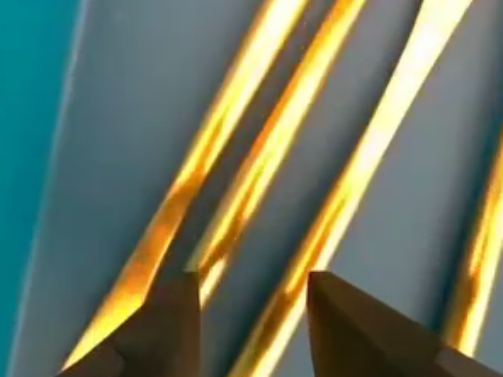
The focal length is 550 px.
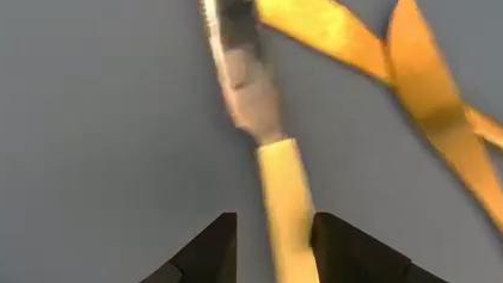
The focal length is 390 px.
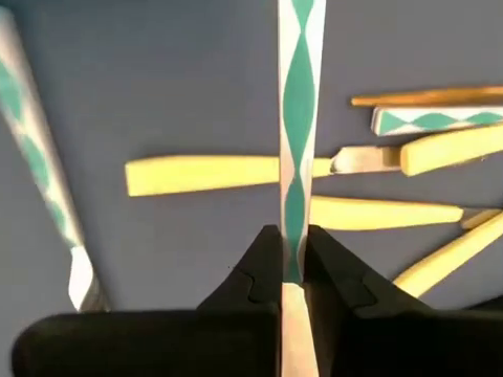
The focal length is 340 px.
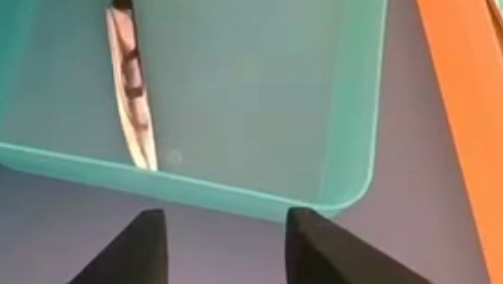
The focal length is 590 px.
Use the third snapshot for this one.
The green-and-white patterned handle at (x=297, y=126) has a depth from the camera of 9.3 cm.
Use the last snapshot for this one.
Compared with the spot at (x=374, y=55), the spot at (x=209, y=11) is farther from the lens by 5.8 cm.
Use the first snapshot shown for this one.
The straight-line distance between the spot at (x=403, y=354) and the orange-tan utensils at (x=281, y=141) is 6.1 cm.
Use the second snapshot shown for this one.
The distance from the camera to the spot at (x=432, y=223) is 12.6 cm.
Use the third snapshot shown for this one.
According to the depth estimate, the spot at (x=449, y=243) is 24.0 cm from the camera.
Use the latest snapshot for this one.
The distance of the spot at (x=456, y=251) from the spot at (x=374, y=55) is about 10.8 cm.
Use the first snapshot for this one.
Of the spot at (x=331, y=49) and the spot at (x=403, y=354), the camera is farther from the spot at (x=331, y=49).
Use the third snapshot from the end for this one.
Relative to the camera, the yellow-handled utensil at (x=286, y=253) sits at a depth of 11.7 cm.
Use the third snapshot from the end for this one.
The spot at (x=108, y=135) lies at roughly 11.1 cm from the camera.
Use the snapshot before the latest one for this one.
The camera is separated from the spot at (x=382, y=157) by 20.2 cm.
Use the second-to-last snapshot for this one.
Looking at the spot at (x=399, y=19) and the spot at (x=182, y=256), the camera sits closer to the spot at (x=399, y=19).
